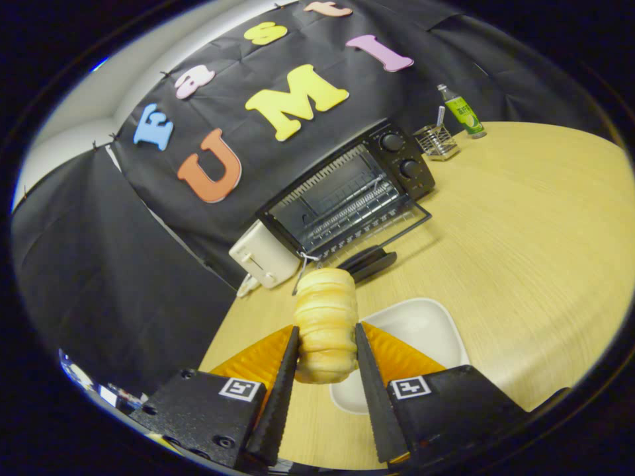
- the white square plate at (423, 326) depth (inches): 7.1
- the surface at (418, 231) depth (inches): 12.8
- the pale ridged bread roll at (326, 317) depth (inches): 5.0
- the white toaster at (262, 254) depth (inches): 19.3
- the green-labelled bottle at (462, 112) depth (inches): 14.9
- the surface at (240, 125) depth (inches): 29.8
